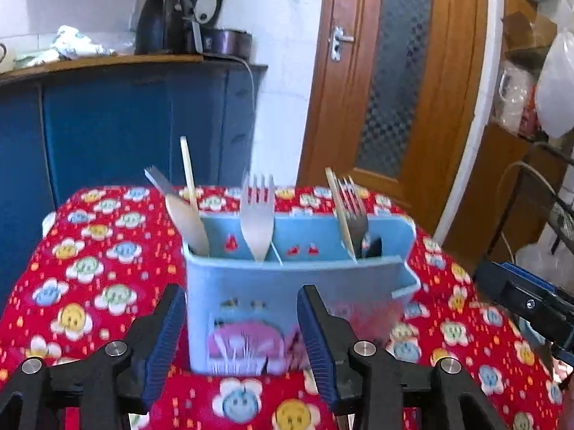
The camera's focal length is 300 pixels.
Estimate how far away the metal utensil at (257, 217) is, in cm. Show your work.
True size: about 2.5 cm
Edges: (240, 217), (273, 218)
Apparent size = sqrt((273 - 240)^2 + (218 - 217)^2) = 33 px
Distance = focal length * true size / apparent size = 300 * 2.5 / 33 = 22.7 cm
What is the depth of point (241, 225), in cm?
21.6
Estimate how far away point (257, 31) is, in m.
1.387
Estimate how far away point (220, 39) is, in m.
1.246
